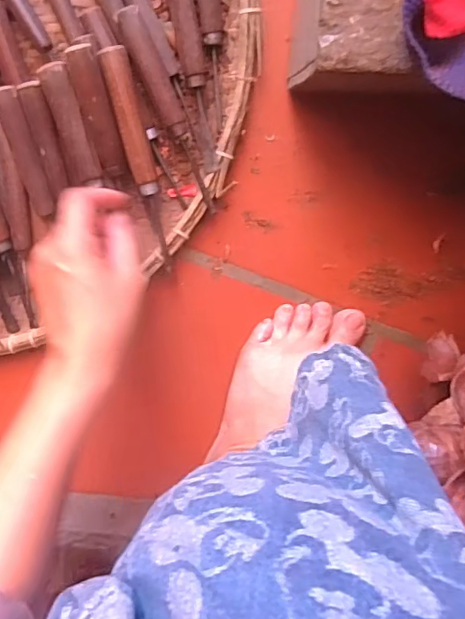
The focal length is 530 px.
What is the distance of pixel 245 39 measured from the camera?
1.311 ft

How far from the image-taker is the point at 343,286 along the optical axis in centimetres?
48.4

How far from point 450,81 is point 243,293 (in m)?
0.26

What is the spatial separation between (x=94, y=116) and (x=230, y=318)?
21.8cm

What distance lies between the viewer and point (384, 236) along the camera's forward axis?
1.554 ft

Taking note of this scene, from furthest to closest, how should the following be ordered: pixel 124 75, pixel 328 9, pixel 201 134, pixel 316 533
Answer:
1. pixel 201 134
2. pixel 124 75
3. pixel 328 9
4. pixel 316 533

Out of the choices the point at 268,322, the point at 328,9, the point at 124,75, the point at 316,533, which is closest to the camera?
the point at 316,533

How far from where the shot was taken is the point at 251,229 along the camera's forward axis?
466 mm

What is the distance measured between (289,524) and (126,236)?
25.1 cm

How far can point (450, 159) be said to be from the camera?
1.455 feet

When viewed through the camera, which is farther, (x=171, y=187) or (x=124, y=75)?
(x=171, y=187)

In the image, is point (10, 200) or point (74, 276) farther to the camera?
point (10, 200)

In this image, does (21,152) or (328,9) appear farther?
(21,152)

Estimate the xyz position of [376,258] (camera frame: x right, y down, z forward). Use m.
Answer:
(0.126, -0.047, 0.479)

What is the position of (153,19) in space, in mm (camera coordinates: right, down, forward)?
(-63, -235, 396)

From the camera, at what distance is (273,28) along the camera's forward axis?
0.42 metres

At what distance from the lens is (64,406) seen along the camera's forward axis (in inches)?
12.95

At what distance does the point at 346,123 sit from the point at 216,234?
5.75 inches

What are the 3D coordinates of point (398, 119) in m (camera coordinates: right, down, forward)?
(0.139, -0.161, 0.437)

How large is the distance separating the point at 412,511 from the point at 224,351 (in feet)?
1.03

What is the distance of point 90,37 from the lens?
384mm

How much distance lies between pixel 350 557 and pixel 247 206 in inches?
13.39

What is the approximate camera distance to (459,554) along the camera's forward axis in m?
0.17
